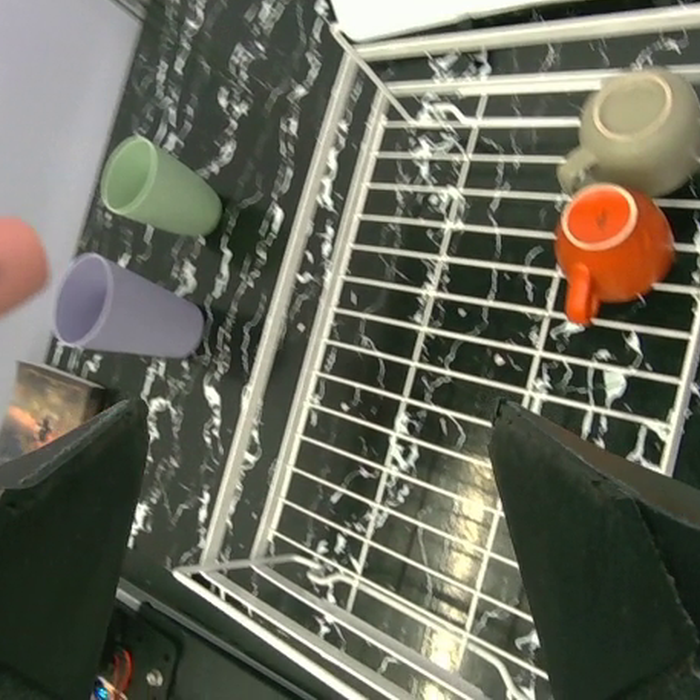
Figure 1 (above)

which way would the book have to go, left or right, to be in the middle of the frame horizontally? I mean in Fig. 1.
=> Right.
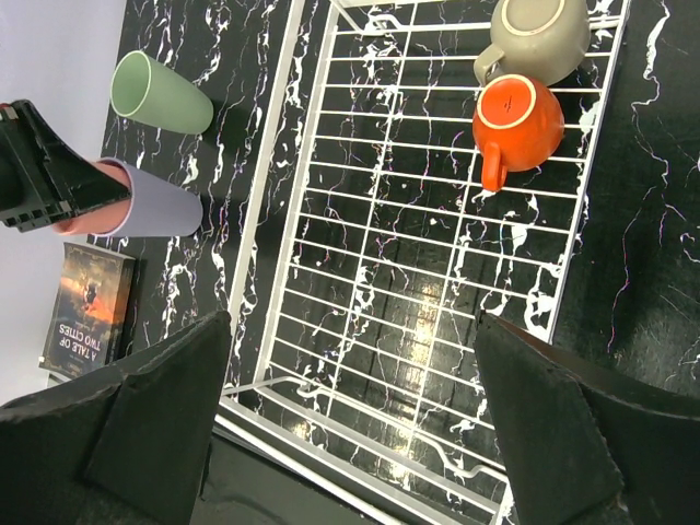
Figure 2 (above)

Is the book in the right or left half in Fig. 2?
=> Left.
